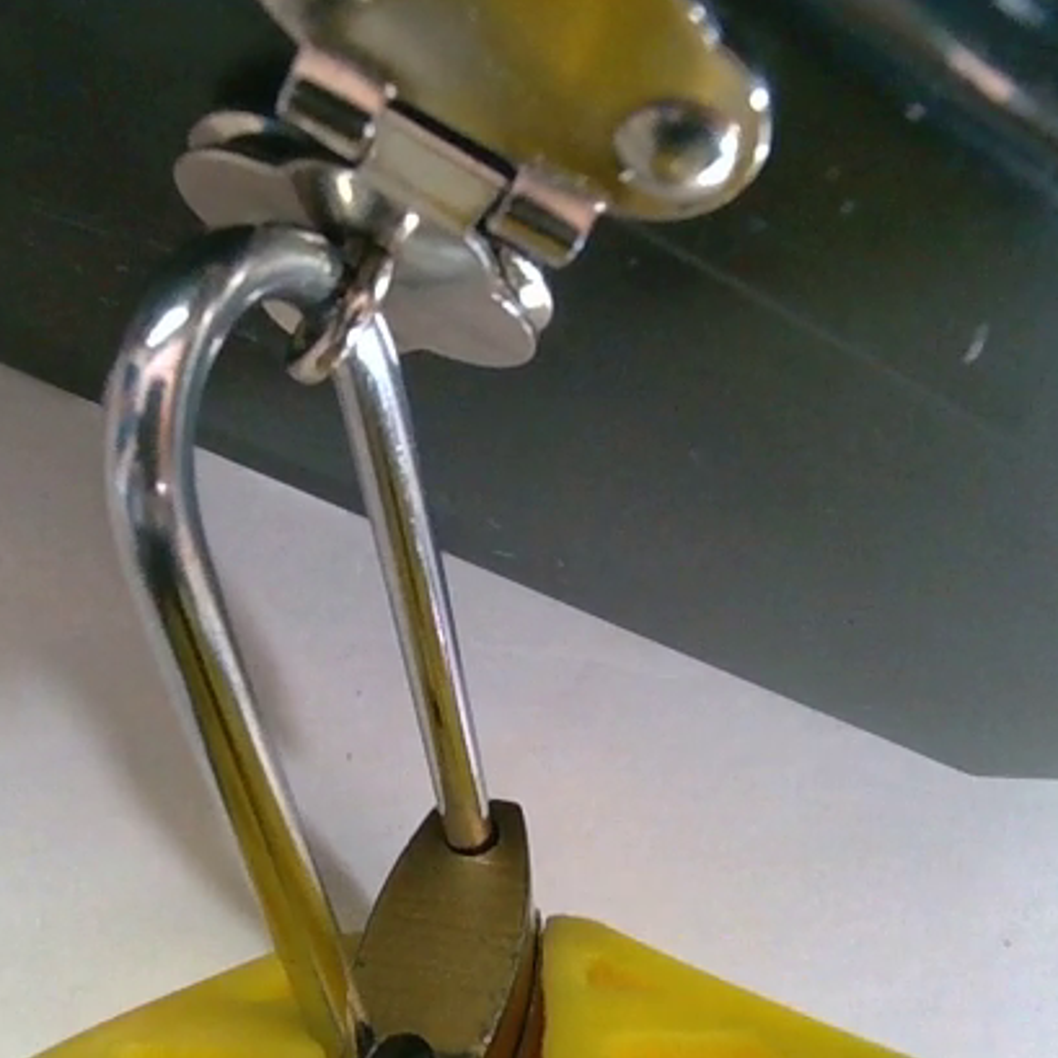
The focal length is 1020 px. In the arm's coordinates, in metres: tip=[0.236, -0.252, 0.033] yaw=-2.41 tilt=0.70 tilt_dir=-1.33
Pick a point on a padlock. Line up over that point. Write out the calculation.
Padlock: at (453, 953)
Spot straight below the gripper: (447, 985)
Offset right in the picture ≈ -0.004 m
Offset up in the picture ≈ 0.005 m
Picture right, in the arm's axes = (cos(yaw), sin(yaw)) = (cos(-2.41), sin(-2.41)) = (-0.744, -0.668)
Picture up, in the arm's axes = (-sin(yaw), cos(yaw)) = (0.668, -0.744)
Move = offset right * picture right + offset up * picture up = -0.004 * (-0.744, -0.668) + 0.005 * (0.668, -0.744) = (0.006, -0.001) m
New position = tip + move = (0.236, -0.252) + (0.006, -0.001) = (0.242, -0.253) m
Length of the move = sqrt(0.006^2 + (-0.001)^2) = 0.006 m
Lined up to begin with (within 0.02 m)? 0.006 < 0.02, so yes
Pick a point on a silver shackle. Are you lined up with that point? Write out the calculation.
Silver shackle: at (203, 637)
Spot straight below the gripper: (447, 985)
Offset right in the picture ≈ -0.028 m
Offset up in the picture ≈ 0.028 m
Picture right, in the arm's axes = (cos(yaw), sin(yaw)) = (cos(-2.41), sin(-2.41)) = (-0.744, -0.668)
Picture up, in the arm's axes = (-sin(yaw), cos(yaw)) = (0.668, -0.744)
Move = offset right * picture right + offset up * picture up = -0.028 * (-0.744, -0.668) + 0.028 * (0.668, -0.744) = (0.040, -0.002) m
New position = tip + move = (0.236, -0.252) + (0.040, -0.002) = (0.276, -0.254) m
Length of the move = sqrt(0.040^2 + (-0.002)^2) = 0.040 m
Lined up (within 0.02 m)? 0.040 >= 0.02, so no
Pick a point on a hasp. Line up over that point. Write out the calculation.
Hasp: at (469, 130)
Spot straight below the gripper: (447, 985)
Offset right in the picture ≈ -0.018 m (measured parallel to the ground, though from here the point appears right of the landing spot)
Offset up in the picture ≈ 0.051 m
Picture right, in the arm's axes = (cos(yaw), sin(yaw)) = (cos(-2.41), sin(-2.41)) = (-0.744, -0.668)
Picture up, in the arm's axes = (-sin(yaw), cos(yaw)) = (0.668, -0.744)
Move = offset right * picture right + offset up * picture up = -0.018 * (-0.744, -0.668) + 0.051 * (0.668, -0.744) = (0.047, -0.026) m
New position = tip + move = (0.236, -0.252) + (0.047, -0.026) = (0.283, -0.278) m
Length of the move = sqrt(0.047^2 + (-0.026)^2) = 0.054 m
Lined up to begin with (within 0.02 m)? 0.054 >= 0.02, so no
